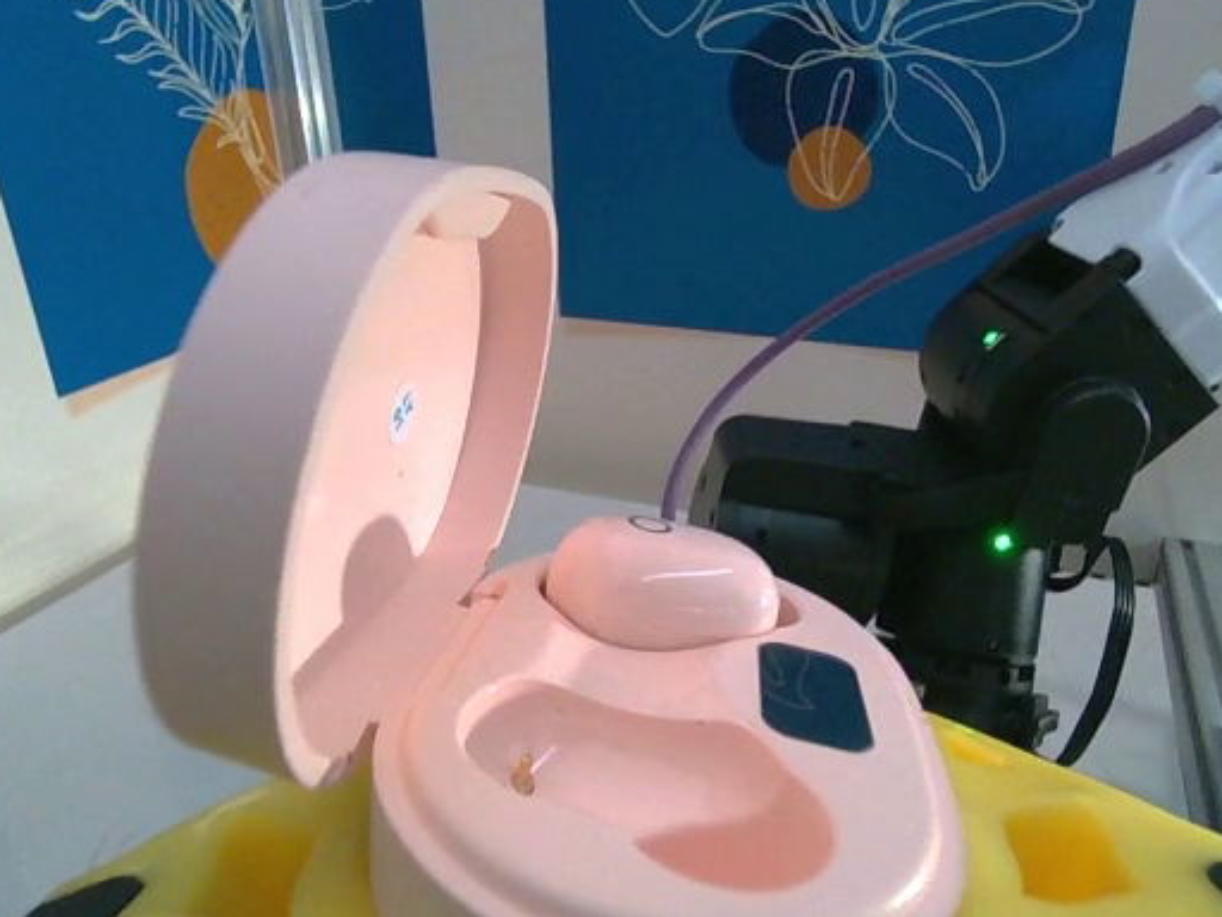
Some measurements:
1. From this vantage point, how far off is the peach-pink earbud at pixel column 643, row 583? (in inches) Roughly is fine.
The camera is 4 inches from the peach-pink earbud at pixel column 643, row 583.
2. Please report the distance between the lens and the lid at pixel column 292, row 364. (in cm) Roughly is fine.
8 centimeters or so.
